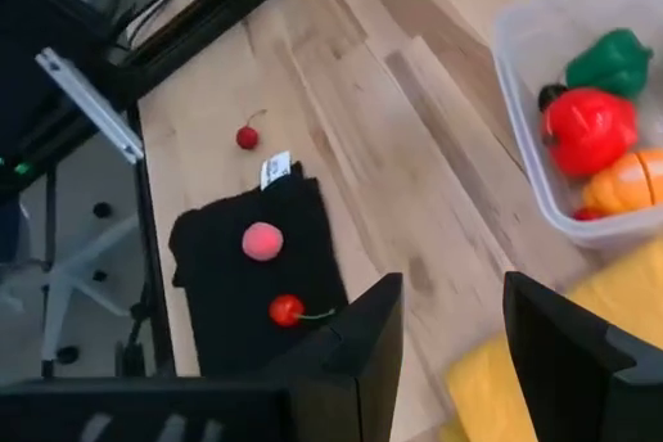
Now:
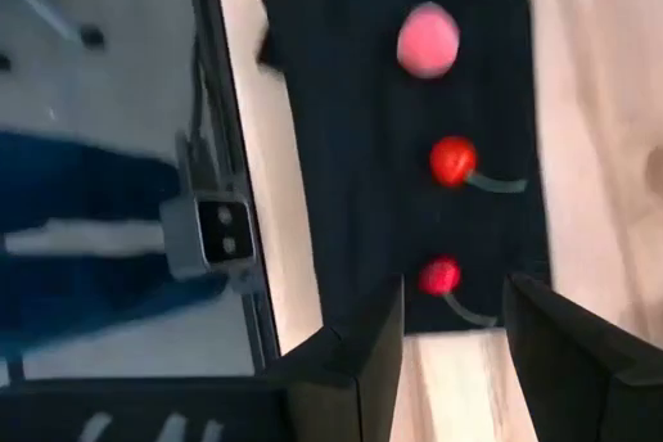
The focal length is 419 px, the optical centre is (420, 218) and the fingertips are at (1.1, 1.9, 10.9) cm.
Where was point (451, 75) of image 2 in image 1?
[280, 255]
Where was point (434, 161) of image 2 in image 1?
[272, 313]
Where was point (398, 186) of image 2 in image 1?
[254, 336]
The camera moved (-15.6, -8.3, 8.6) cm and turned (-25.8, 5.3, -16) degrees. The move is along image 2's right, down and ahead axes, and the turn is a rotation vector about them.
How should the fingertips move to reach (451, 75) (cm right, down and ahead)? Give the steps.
Match in image 1: (280, 255)
Lens distortion: small
Without the rotation = (280, 255) rotated by (25.8, -5.3, 16) degrees = (244, 6)
Parallax in x = 244 − 451 = -207 px
Pixels from centre = 244 − 420 = -176 px
Depth = (focal length × move right − pixels from centre × move ahead) ÷ parallax = (419 × (-15.6) − (-176) × 8.6) ÷ (-207) = (-6536.4 − (-1513.6)) ÷ (-207) = -5022.8 ÷ (-207) = 24.3 cm
Right of the camera = (x − centre x) × depth ÷ focal length = (451 − 420) × 24.3 ÷ 419 = 1.8 cm
Down from the camera = (y − centre y) × depth ÷ focal length = (75 − 218) × 24.3 ÷ 419 = -8.3 cm
From the fingertips = (right, down, depth) − fingertips = (1.8, -8.3, 24.3) − (1.1, 1.9, 10.9) = (0.7, -10.2, 13.4) cm
Between the fingers? no
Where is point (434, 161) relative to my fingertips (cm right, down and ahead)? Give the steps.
Match in image 1: (272, 313)
Lens distortion: small
Without the rotation = (272, 313) rotated by (25.8, -5.3, 16) degrees = (228, 69)
Parallax in x = 228 − 434 = -206 px
Pixels from centre = 228 − 420 = -192 px
Depth = (focal length × move right − pixels from centre × move ahead) ÷ parallax = (419 × (-15.6) − (-192) × 8.6) ÷ (-206) = (-6536.4 − (-1651.2)) ÷ (-206) = -4885.2 ÷ (-206) = 23.7 cm
Right of the camera = (x − centre x) × depth ÷ focal length = (434 − 420) × 23.7 ÷ 419 = 0.8 cm
Down from the camera = (y − centre y) × depth ÷ focal length = (161 − 218) × 23.7 ÷ 419 = -3.2 cm
From the fingertips = (right, down, depth) − fingertips = (0.8, -3.2, 23.7) − (1.1, 1.9, 10.9) = (-0.3, -5.1, 12.8) cm
Between the fingers? no
